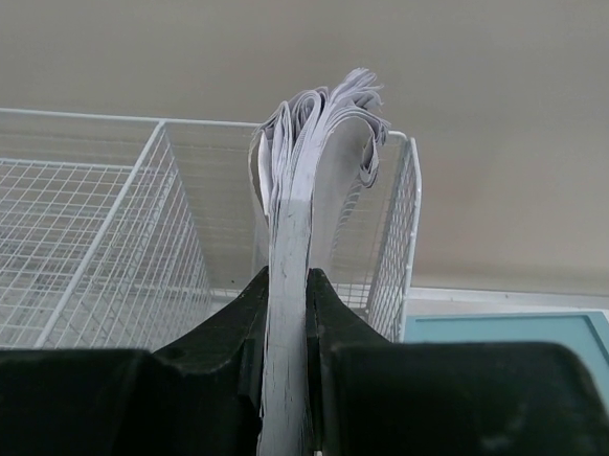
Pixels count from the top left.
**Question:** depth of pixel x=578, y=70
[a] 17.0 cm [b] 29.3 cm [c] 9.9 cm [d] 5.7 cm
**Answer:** b

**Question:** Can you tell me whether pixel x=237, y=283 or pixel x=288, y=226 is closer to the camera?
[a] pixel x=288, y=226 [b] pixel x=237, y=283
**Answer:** a

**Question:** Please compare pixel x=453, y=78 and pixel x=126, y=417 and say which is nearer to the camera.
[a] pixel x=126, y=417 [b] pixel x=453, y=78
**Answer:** a

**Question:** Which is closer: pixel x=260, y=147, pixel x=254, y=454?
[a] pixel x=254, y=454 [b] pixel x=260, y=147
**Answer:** a

